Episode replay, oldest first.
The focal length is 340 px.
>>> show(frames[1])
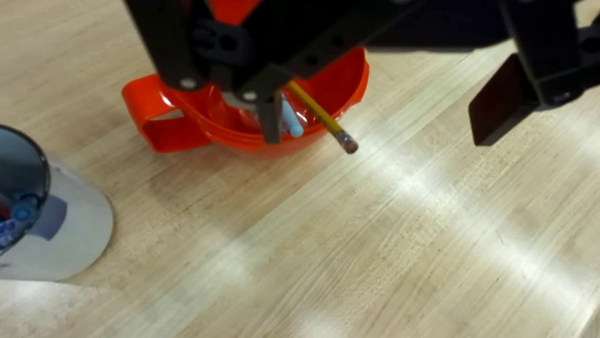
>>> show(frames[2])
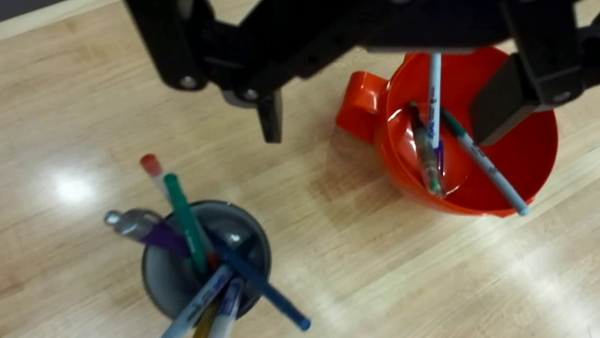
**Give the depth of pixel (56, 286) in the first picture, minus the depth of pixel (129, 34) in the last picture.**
-6.9 centimeters

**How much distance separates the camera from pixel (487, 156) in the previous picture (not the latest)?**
30.4 centimeters

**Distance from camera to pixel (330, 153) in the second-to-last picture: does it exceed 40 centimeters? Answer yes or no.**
No

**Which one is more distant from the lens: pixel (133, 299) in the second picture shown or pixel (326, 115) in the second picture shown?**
Pixel (326, 115) in the second picture shown

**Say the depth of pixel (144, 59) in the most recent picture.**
30.0 centimeters

